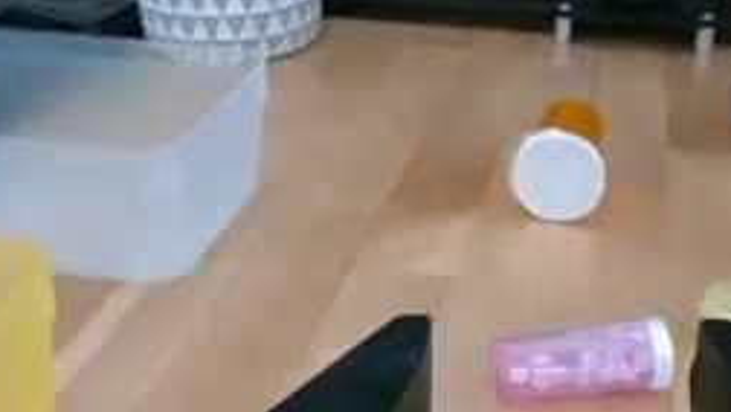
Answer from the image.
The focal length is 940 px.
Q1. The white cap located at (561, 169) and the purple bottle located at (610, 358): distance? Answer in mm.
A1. 132

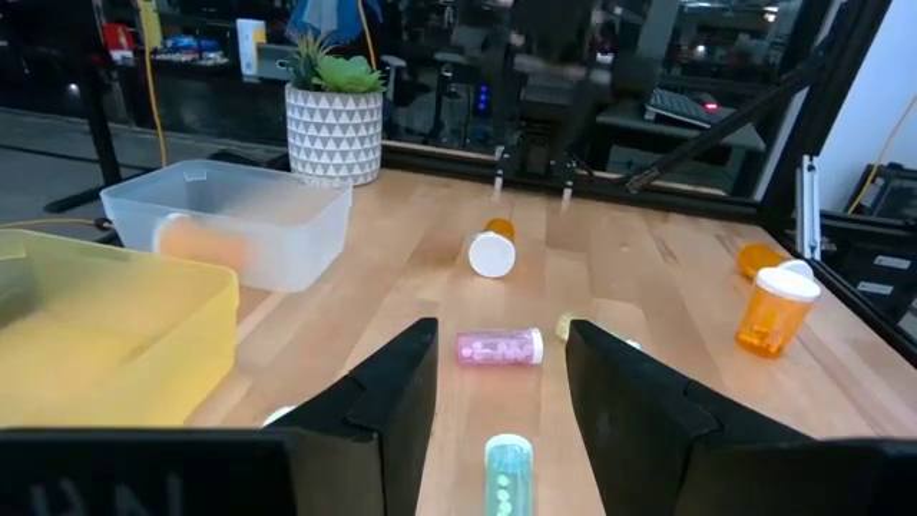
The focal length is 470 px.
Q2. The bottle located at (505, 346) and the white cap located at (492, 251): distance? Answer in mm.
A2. 132

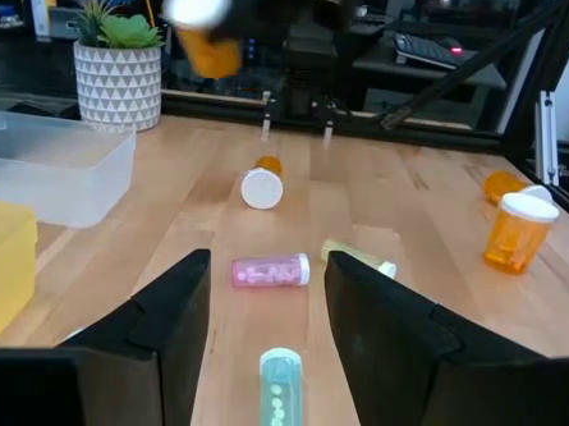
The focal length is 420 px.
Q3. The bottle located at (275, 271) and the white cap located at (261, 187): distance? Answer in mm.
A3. 132

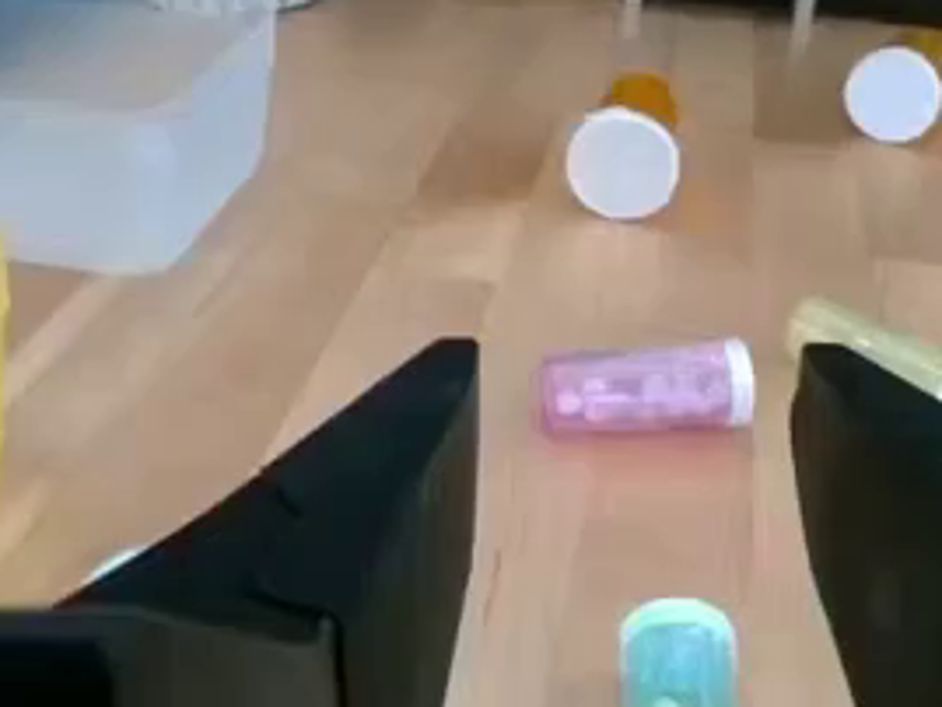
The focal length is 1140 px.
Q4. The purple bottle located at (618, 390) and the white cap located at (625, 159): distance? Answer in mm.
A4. 132

